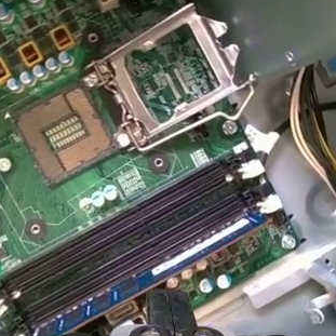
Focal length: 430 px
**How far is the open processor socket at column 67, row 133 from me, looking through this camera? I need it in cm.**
22.8

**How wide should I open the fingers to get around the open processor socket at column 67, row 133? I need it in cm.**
3.9

